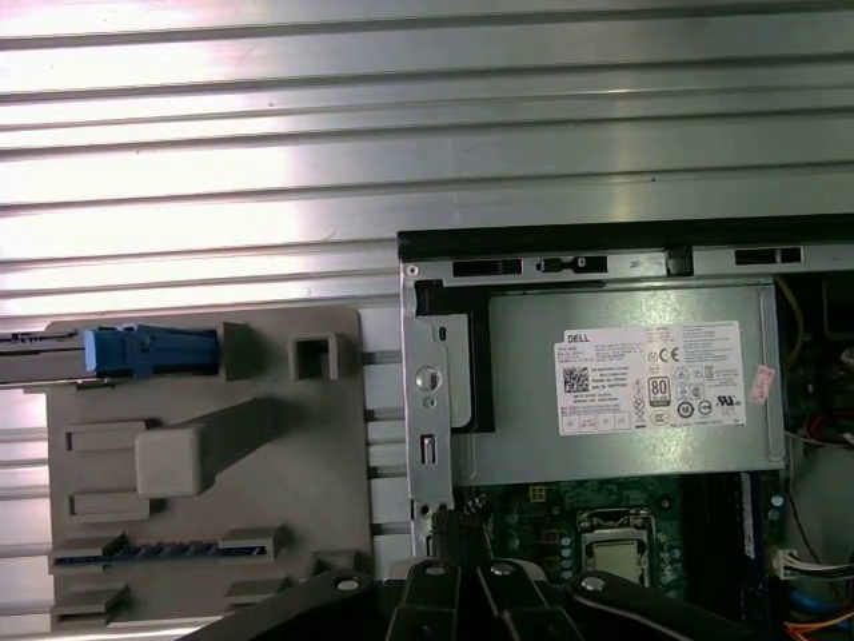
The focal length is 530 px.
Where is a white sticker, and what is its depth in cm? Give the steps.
Location: (627, 379)
Endpoints: (557, 383), (742, 372)
Size in the image = √((742 - 557)² + (383 - 372)²) = 185 px
Physical size ≈ 7.7 cm
Distance from the camera = focal length × physical size / size in the image = 530 × 7.7 / 185 = 22.1 cm
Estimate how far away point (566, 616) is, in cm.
9.0
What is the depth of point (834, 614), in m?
0.32
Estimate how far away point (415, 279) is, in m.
0.20
